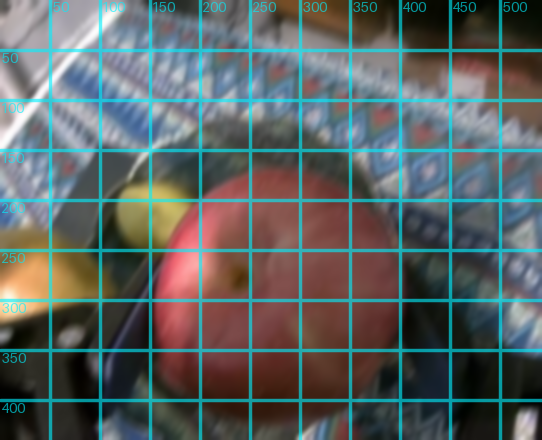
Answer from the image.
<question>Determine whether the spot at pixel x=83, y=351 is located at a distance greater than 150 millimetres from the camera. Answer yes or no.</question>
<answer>no</answer>
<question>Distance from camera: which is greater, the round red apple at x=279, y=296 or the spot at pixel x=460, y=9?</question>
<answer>the spot at pixel x=460, y=9</answer>
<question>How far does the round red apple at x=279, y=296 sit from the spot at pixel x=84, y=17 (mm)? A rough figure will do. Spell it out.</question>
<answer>five hundred fifty-seven millimetres</answer>
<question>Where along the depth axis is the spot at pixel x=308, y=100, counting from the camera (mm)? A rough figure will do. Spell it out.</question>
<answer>three hundred four millimetres</answer>
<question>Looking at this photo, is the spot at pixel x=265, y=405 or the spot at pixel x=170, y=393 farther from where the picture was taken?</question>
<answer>the spot at pixel x=170, y=393</answer>
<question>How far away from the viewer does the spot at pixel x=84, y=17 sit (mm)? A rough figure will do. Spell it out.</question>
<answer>four hundred forty-three millimetres</answer>
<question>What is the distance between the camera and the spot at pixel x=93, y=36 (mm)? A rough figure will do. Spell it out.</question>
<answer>four hundred forty-seven millimetres</answer>
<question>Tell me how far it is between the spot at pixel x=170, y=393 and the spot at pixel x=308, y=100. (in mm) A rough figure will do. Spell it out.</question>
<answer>two hundred sixty-eight millimetres</answer>
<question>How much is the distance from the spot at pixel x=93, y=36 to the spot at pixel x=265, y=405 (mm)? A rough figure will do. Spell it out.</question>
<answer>five hundred forty-four millimetres</answer>
